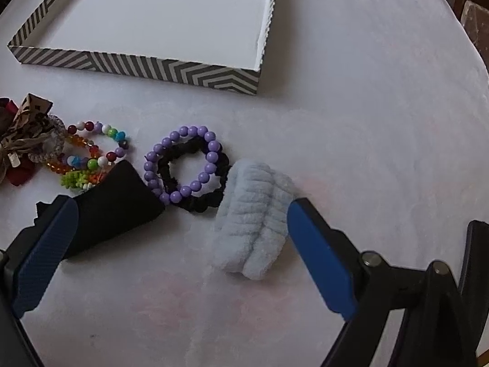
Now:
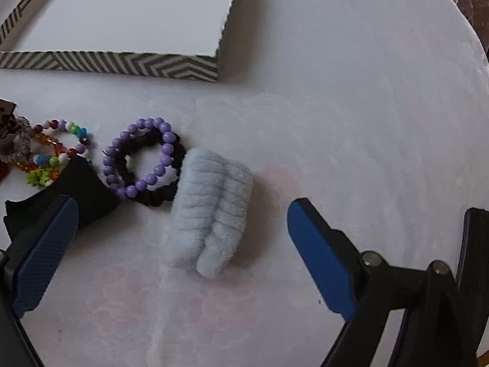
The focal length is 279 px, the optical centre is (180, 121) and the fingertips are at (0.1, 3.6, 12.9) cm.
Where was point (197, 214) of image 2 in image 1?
[248, 220]
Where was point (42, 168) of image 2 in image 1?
[78, 170]
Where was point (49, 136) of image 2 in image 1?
[83, 138]
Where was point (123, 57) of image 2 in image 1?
[166, 64]
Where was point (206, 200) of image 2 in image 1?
[257, 207]
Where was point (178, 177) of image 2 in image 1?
[223, 185]
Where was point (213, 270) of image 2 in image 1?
[259, 272]
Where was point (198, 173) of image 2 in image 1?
[251, 182]
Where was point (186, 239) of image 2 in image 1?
[237, 243]
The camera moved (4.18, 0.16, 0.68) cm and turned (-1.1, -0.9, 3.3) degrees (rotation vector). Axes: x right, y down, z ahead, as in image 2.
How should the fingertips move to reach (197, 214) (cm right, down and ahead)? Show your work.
Same point in image 1: (248, 220)
Lens distortion: too large to triangulate
Depth: about 16.7 cm
Right of the camera: about 1.1 cm
Down from the camera: about 5.8 cm
Offset = (right, down, depth) - fingertips = (1.1, 5.8, 16.7) - (0.1, 3.6, 12.9) = (1.0, 2.2, 3.8) cm
Between the fingers? no
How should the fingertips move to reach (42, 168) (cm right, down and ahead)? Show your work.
Same point in image 1: (78, 170)
Lens distortion: too large to triangulate
Depth: about 23.2 cm
Right of the camera: about -12.7 cm
Down from the camera: about 4.3 cm
Offset = (right, down, depth) - fingertips = (-12.7, 4.3, 23.2) - (0.1, 3.6, 12.9) = (-12.8, 0.7, 10.3) cm
Between the fingers? no
